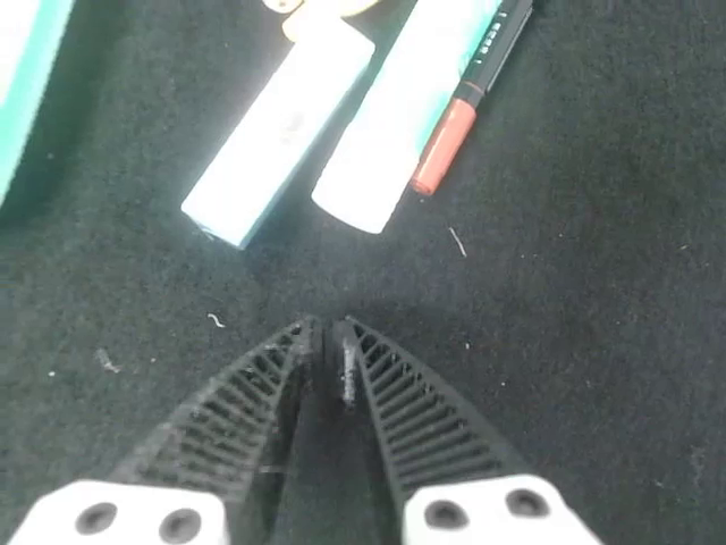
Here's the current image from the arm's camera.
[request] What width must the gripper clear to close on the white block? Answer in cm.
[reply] It's about 1.7 cm across.
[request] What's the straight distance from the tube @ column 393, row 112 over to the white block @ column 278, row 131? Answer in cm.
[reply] My estimate is 2.9 cm.
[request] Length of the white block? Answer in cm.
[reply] That's around 6.3 cm.
